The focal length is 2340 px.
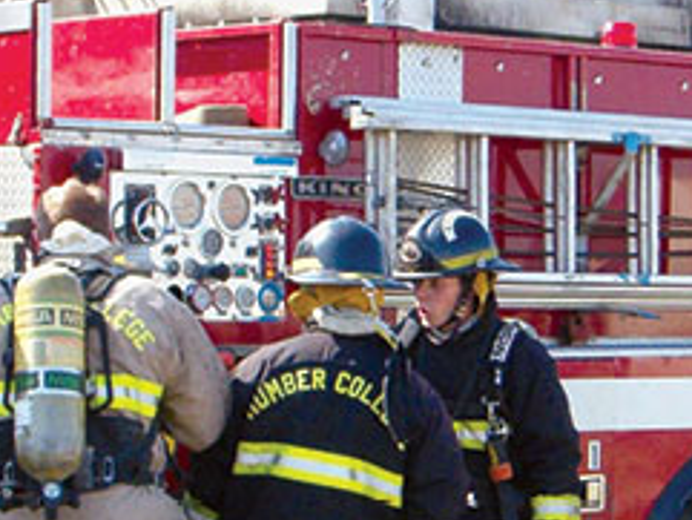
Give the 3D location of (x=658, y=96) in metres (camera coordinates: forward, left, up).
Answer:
(7.85, -1.05, 0.55)

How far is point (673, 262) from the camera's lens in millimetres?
7592

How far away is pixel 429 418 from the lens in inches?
233

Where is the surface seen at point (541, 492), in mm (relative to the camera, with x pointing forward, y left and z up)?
(6303, -526, -629)

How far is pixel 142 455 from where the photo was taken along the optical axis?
5.51 m

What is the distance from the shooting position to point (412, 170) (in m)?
6.94

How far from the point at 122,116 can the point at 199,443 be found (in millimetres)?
1620

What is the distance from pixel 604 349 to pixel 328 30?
4.18 feet

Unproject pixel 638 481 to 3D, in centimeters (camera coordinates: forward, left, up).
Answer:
(716, -90, -68)

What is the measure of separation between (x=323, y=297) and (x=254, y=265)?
23.6 inches

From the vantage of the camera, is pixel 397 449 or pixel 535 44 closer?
pixel 397 449

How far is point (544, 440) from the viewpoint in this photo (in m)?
6.30

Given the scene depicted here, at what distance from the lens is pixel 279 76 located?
6.80 m

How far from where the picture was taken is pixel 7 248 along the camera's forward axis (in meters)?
6.66

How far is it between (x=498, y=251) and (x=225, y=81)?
982 mm

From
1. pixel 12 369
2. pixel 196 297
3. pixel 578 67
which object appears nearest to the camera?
pixel 12 369

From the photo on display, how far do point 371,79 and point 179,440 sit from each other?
170 cm

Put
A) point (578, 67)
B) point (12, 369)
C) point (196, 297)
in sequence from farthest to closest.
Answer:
point (578, 67) → point (196, 297) → point (12, 369)

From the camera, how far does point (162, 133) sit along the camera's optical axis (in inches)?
251

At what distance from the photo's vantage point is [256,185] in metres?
6.56

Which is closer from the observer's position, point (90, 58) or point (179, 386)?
point (179, 386)

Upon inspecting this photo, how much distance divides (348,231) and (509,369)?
0.68 meters
